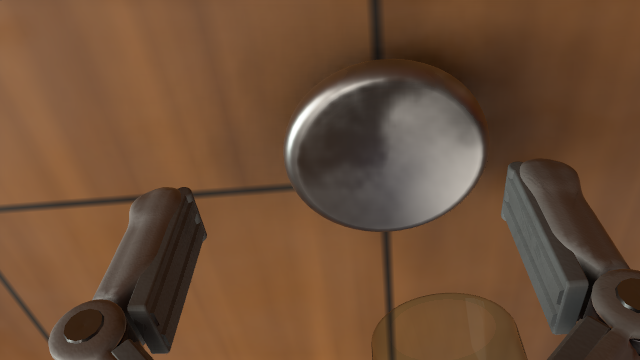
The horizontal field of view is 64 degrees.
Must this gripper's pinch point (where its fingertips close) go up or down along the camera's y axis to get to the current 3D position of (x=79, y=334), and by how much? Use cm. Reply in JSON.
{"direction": "down", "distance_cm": 2.2}

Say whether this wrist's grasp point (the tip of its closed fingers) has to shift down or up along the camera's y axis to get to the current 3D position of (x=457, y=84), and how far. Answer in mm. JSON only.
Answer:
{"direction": "up", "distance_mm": 26}

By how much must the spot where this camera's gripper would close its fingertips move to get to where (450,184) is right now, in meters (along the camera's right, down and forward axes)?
(0.027, -0.003, 0.013)

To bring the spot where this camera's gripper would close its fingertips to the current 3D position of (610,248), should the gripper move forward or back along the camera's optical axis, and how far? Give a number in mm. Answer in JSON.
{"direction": "back", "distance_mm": 29}

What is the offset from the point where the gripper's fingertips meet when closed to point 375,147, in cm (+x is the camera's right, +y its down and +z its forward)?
(0.7, -1.2, 0.6)

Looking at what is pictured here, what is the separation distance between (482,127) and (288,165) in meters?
0.048

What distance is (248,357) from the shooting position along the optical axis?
21.9cm

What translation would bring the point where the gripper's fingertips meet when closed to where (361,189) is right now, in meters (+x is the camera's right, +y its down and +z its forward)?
(0.004, -0.002, 0.015)

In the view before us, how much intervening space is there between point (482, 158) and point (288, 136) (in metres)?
0.048

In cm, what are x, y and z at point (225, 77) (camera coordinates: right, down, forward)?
(-2.5, -2.7, 13.5)

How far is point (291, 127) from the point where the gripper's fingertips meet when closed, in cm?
2.2

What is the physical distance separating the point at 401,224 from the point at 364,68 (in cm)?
4.8

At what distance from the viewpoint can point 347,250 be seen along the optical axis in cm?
17.6

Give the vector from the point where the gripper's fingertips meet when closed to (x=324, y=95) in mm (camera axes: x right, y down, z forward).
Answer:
(-5, -23, -2)

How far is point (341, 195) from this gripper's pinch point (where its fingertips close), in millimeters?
16

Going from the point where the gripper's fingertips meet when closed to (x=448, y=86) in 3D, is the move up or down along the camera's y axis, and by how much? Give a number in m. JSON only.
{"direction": "up", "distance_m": 0.025}

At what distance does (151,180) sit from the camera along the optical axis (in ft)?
0.517

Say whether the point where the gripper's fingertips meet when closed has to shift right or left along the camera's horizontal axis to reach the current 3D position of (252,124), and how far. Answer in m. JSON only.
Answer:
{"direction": "left", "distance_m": 0.025}

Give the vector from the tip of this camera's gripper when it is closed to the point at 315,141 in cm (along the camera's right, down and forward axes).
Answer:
(-0.8, -1.3, 0.5)

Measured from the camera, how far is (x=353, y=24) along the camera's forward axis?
125 millimetres
